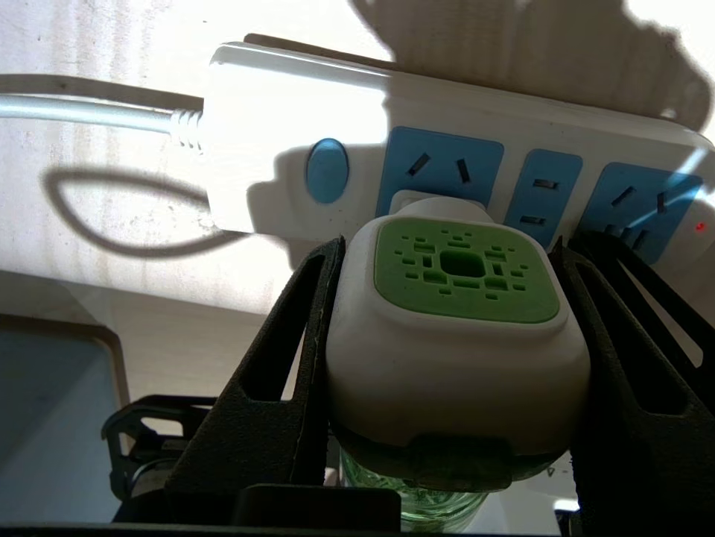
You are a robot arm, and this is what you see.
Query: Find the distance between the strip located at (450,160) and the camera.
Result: Roughly 141 millimetres.
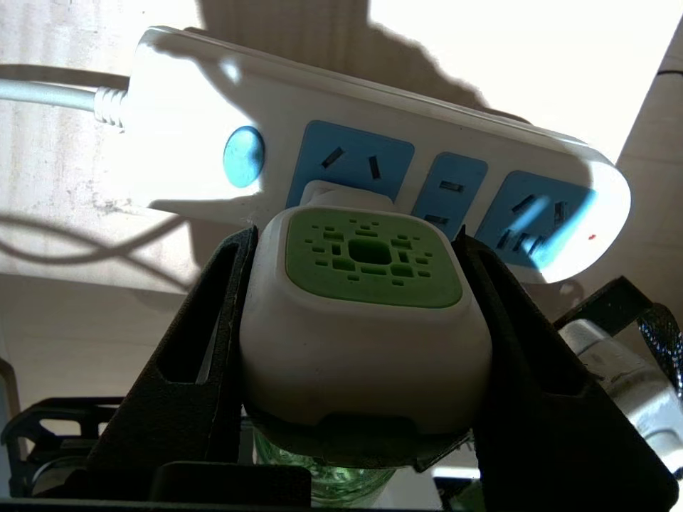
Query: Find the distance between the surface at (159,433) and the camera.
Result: Roughly 62 millimetres.
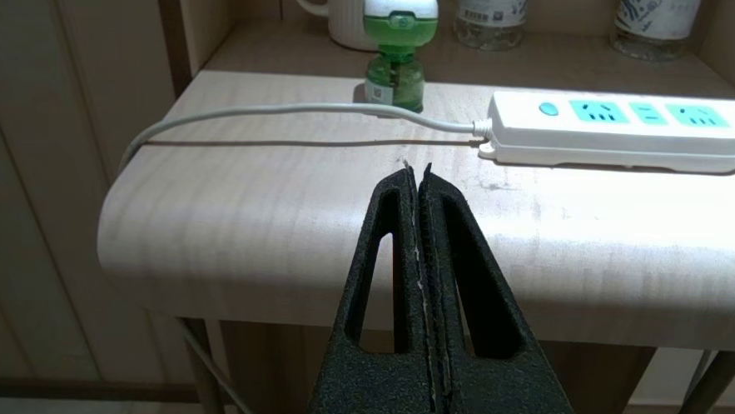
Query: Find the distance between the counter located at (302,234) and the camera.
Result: Roughly 281 millimetres.
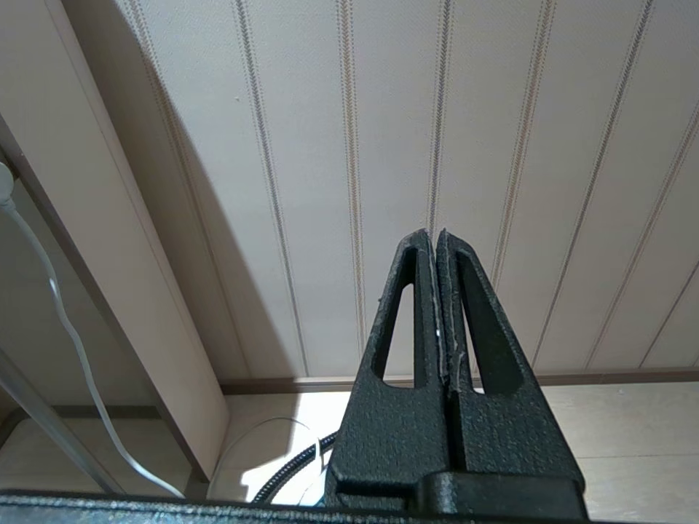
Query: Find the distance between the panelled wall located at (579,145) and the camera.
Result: Roughly 458 millimetres.
